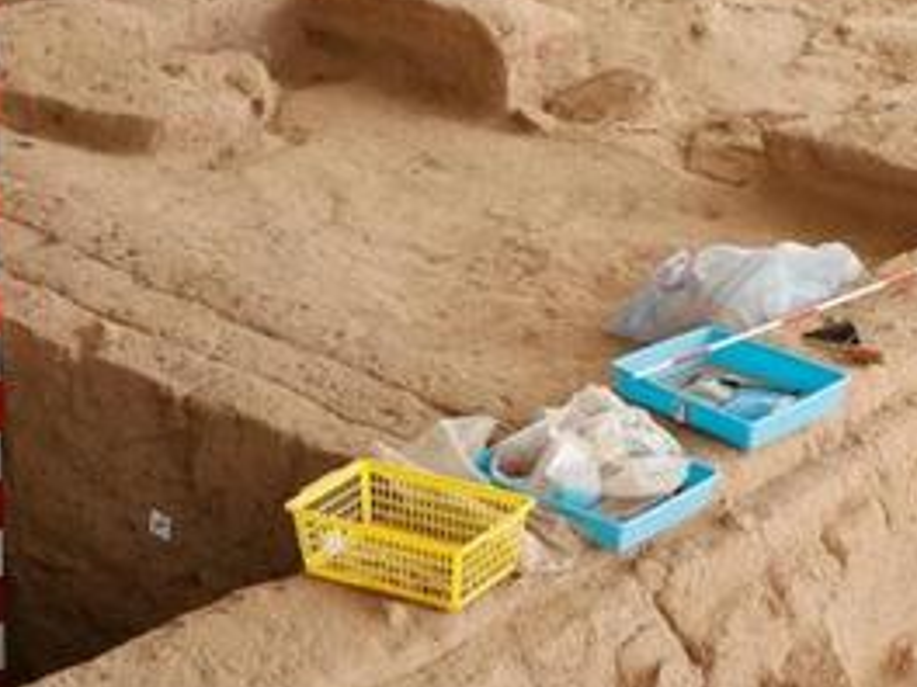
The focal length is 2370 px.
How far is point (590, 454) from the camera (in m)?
4.148
